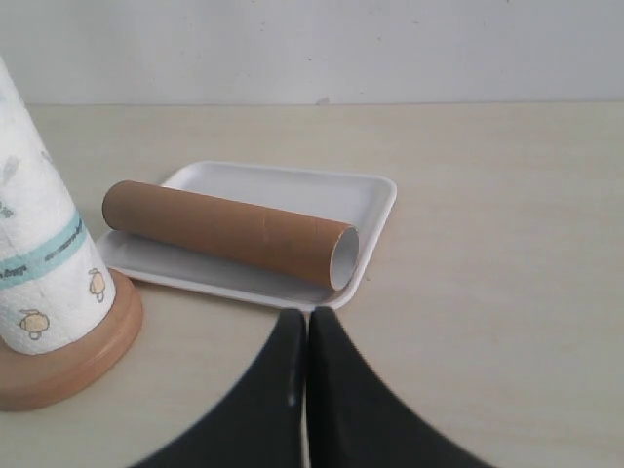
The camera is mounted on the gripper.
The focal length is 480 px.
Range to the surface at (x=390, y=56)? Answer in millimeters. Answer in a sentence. In this image, the depth of the surface at (x=390, y=56) is roughly 642 millimeters.
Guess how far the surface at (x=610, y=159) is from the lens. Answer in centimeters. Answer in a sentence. From the lens, the surface at (x=610, y=159) is about 49.4 centimeters away.
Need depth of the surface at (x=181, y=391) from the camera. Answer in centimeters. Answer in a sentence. Along the camera's viewing axis, the surface at (x=181, y=391) is 33.2 centimeters out.
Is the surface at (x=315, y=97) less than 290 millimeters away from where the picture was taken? no
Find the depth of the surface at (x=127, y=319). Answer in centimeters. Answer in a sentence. The estimated depth of the surface at (x=127, y=319) from the camera is 37.0 centimeters.
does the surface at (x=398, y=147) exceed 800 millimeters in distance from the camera no
